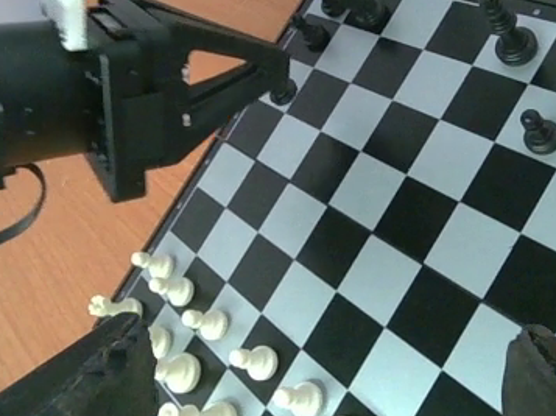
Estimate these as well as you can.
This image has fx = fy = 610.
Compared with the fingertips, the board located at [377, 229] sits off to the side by 2.1 cm to the right.
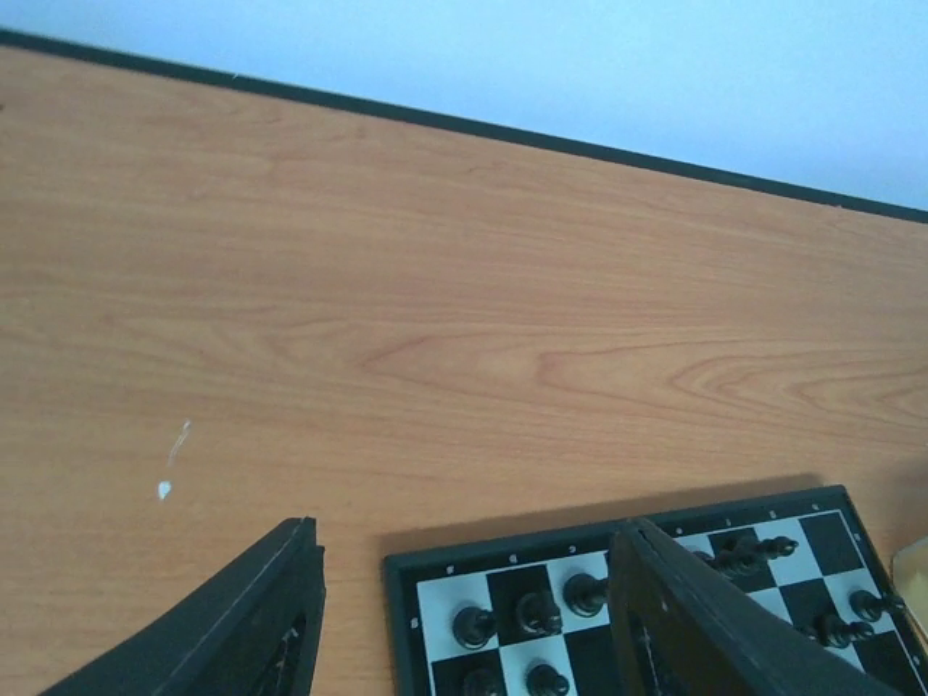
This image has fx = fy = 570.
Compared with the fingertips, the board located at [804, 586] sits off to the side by 18.2 cm to the right.
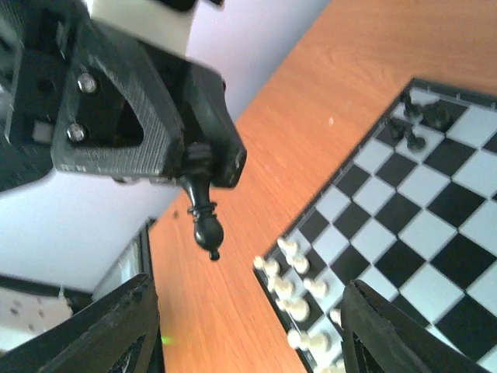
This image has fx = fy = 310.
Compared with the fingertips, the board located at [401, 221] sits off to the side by 13.0 cm to the right.
